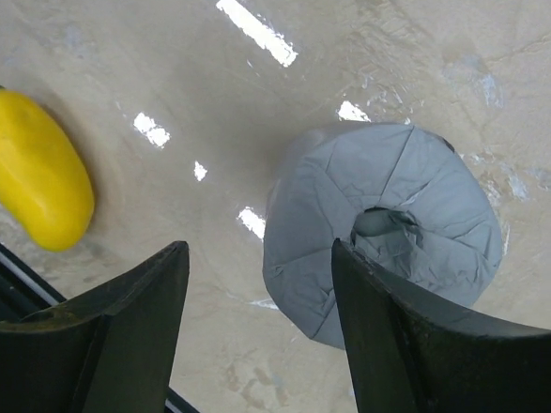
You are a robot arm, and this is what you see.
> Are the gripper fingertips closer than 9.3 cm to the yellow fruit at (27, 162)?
Nope.
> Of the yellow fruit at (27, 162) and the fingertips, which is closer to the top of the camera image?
The yellow fruit at (27, 162).
